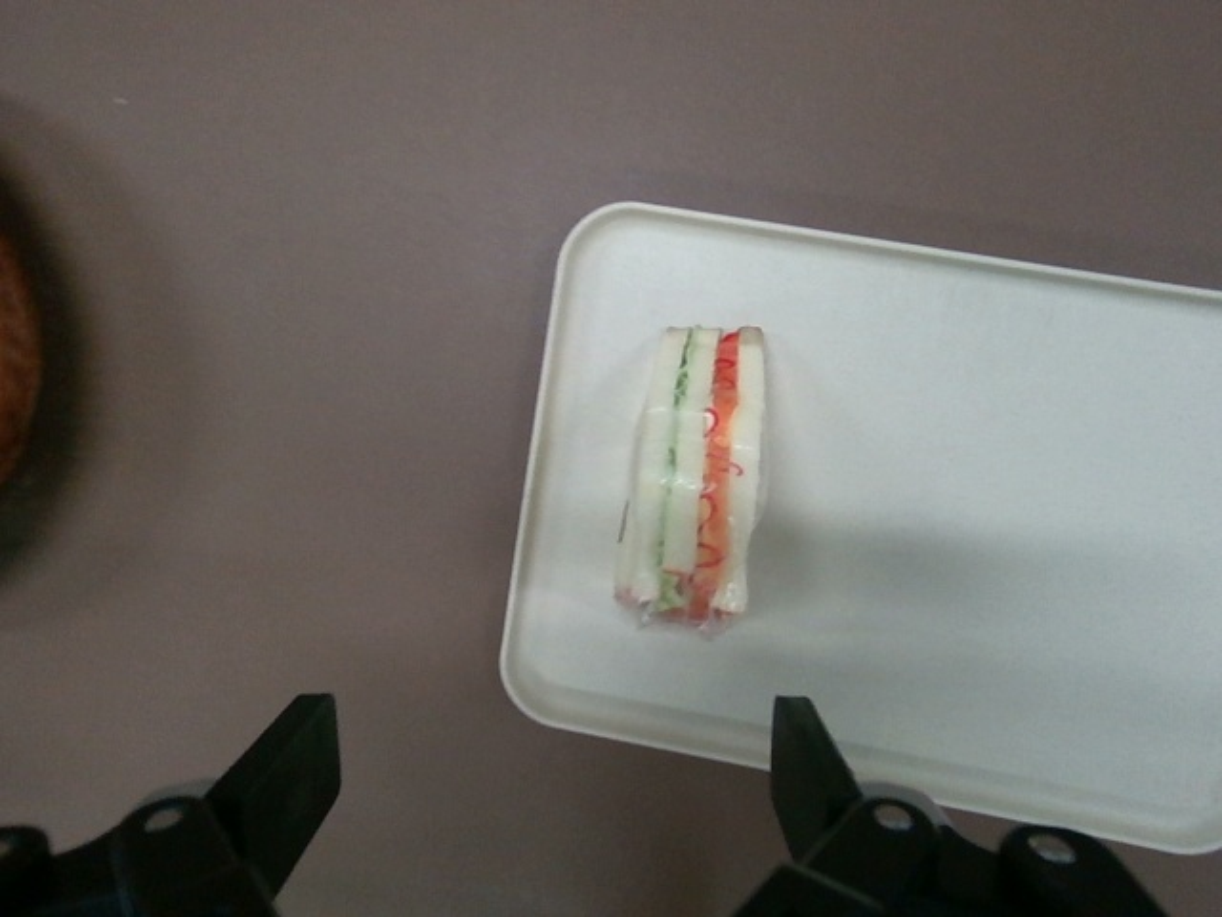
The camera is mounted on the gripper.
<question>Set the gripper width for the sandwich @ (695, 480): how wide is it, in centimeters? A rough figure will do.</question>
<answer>5cm</answer>
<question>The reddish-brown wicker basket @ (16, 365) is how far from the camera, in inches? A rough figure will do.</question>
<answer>14in</answer>
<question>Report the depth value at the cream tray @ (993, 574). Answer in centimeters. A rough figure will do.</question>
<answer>36cm</answer>
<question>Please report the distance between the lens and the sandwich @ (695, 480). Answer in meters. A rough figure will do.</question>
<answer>0.30m</answer>
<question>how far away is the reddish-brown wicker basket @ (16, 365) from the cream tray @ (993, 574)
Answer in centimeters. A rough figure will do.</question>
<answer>49cm</answer>
